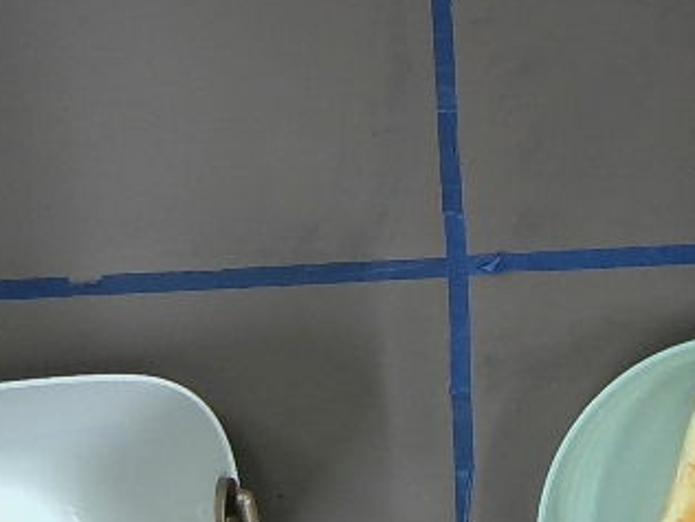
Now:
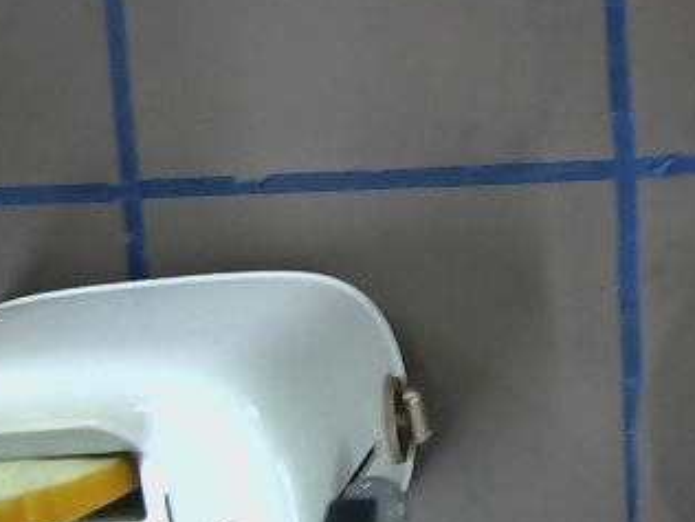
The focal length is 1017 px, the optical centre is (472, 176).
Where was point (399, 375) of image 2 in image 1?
[232, 477]
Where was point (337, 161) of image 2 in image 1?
[174, 262]
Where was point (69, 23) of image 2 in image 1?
out of view
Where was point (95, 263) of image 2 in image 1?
out of view
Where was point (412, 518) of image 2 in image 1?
out of view
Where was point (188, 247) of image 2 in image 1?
[17, 350]
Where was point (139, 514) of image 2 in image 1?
out of view
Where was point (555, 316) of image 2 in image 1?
[390, 411]
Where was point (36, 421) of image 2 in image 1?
out of view
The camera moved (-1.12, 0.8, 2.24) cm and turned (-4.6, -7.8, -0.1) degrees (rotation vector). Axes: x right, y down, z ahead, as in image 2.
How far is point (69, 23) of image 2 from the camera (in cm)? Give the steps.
Match in image 1: out of view, so can't triangulate
Depth ≈ 50.4 cm
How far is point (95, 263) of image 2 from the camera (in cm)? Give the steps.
Match in image 1: out of view, so can't triangulate
Depth ≈ 51.7 cm
